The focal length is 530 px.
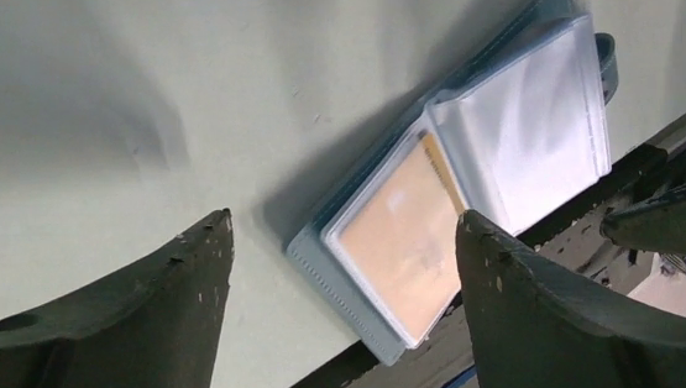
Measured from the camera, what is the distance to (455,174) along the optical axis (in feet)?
0.695

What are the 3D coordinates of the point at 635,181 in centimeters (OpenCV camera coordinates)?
(18.7, -0.8, 33.5)

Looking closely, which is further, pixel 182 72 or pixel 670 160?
pixel 670 160

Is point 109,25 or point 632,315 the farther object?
point 109,25

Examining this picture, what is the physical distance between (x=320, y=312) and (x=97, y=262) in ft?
0.309

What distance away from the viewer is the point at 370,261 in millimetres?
197

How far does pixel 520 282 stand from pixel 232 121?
9.9cm

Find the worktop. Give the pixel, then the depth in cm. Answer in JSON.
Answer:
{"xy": [69, 6], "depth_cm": 12.2}

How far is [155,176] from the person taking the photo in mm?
153

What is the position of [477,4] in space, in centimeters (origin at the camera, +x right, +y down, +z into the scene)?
(5.1, -7.2, 19.5)

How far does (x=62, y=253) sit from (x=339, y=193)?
8.8 cm

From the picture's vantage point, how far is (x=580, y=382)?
0.071 m

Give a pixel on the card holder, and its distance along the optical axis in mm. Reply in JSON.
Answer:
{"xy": [465, 192], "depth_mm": 220}

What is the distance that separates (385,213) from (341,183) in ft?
0.062

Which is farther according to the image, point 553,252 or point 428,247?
point 553,252

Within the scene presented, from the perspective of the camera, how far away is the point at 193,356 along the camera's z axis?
0.113 m

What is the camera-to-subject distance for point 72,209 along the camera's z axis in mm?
144

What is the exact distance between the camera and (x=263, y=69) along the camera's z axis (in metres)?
0.158

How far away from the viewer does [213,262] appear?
12.6cm
